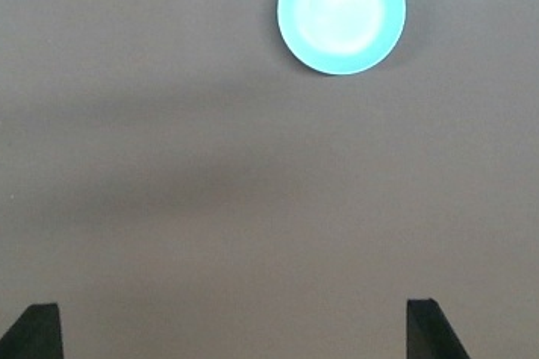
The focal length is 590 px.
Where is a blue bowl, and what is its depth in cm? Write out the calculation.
Location: (341, 11)
Edges: (276, 10), (406, 10)
Apparent span = 406 - 276 = 130 px
Real span ≈ 12.7 cm
Depth = focal length * real span / apparent span = 590 * 12.7 / 130 = 57.6 cm
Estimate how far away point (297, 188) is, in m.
0.628
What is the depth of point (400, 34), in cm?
59.7
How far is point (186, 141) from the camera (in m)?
0.626
